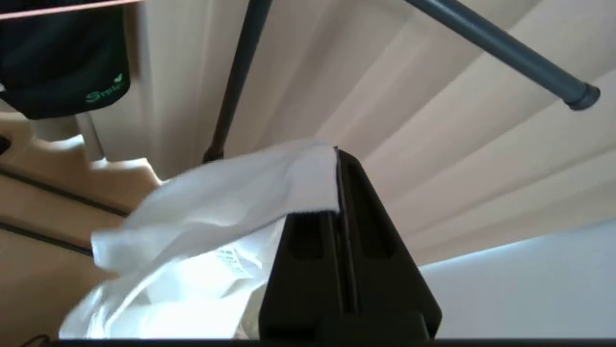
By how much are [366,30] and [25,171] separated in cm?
127.7

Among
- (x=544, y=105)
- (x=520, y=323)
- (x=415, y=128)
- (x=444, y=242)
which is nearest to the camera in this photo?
(x=544, y=105)

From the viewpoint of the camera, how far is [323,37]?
0.599 metres

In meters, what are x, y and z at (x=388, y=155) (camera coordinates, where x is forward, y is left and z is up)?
(0.856, -0.225, 0.052)

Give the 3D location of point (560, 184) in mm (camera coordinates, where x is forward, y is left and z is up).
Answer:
(772, -636, -25)

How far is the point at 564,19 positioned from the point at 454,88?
190 millimetres

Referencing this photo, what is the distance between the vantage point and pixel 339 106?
737mm

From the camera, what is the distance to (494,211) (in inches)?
36.96

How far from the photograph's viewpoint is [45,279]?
99.8cm

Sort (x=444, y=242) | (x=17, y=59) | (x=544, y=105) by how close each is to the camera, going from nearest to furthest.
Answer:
(x=17, y=59)
(x=544, y=105)
(x=444, y=242)

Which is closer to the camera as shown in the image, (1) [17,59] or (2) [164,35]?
(1) [17,59]

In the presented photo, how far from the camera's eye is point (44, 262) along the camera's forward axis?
101.5 centimetres

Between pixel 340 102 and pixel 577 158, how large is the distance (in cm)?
55.1

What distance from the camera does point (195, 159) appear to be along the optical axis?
118.4cm

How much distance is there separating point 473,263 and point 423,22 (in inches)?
38.84

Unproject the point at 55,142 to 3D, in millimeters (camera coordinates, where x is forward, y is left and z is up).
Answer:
(1194, 973, 126)

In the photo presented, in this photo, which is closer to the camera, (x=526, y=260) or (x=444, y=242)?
(x=526, y=260)

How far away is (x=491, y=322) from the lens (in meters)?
1.009

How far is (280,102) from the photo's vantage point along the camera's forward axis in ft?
2.614

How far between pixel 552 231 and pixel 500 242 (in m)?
0.163

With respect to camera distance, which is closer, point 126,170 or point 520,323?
point 520,323

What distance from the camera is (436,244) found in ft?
3.997

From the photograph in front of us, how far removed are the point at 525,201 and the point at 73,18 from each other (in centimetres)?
109.1
